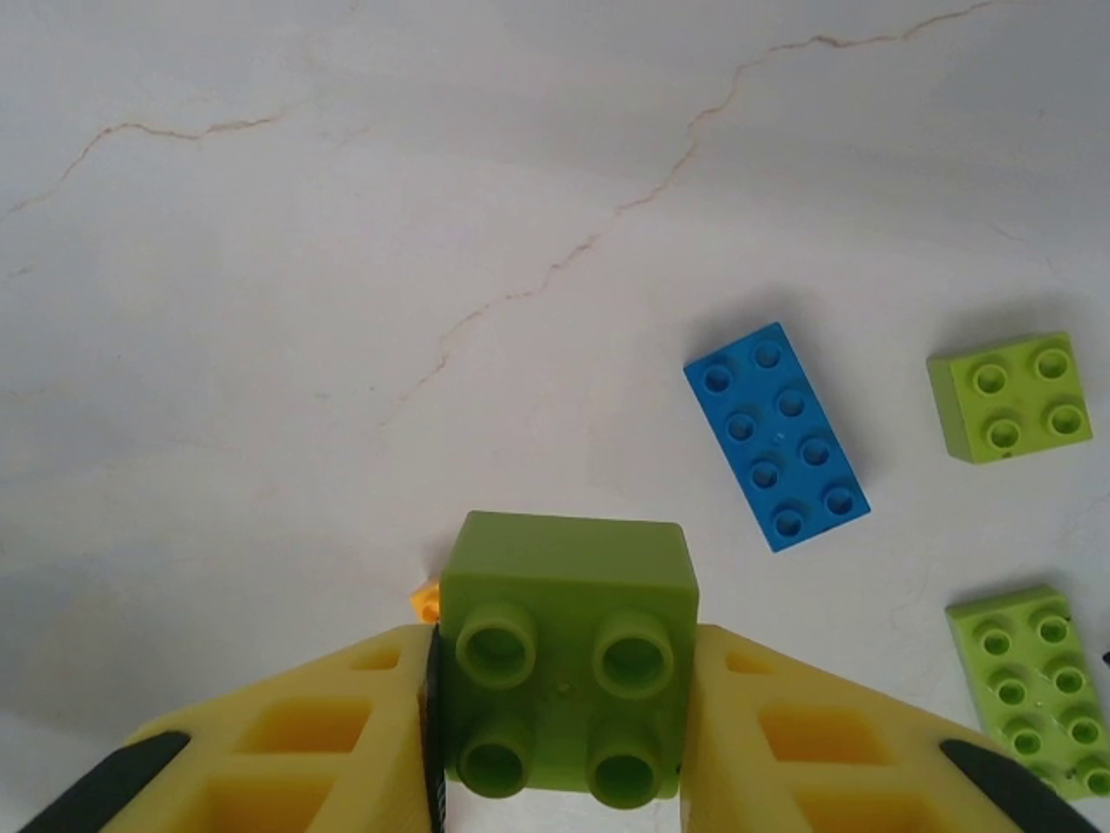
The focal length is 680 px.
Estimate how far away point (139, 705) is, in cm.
27.6
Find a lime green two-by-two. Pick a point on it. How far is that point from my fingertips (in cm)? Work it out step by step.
Where the fingertips would meet: pixel (561, 660), depth ≈ 9.4 cm
Lime green two-by-two: pixel (564, 669), depth ≈ 8.4 cm
Ahead = object depth − fingertip depth = 8.4 − 9.4 = -1.0 cm
Right of the fingertips ≈ 0.0 cm
Down from the fingertips ≈ -0.3 cm
Straight-line distance = √(ahead² + right² + down²) = √((-1.0)² + 0.0² + (-0.3)²) = 1.0 cm
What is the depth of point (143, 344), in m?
0.261
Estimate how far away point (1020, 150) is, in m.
0.203
